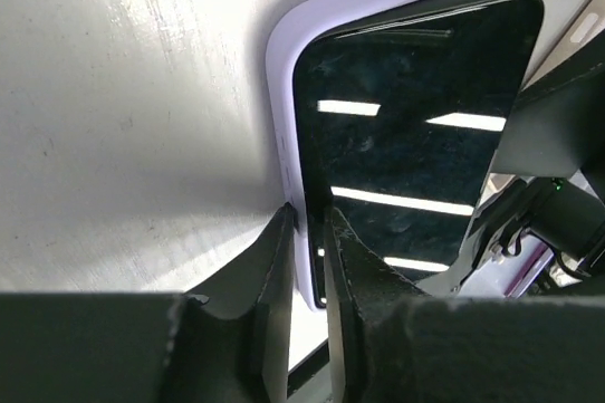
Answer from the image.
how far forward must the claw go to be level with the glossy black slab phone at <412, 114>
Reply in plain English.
Along where the gripper points, the separation between its tips and the glossy black slab phone at <412, 114> is 0.7 cm.
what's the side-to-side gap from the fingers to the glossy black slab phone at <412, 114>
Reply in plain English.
Laterally, the glossy black slab phone at <412, 114> lies away from the gripper tips by 2.9 cm to the right.
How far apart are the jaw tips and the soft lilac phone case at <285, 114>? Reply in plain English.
The gap from the gripper tips to the soft lilac phone case at <285, 114> is around 4.8 cm.
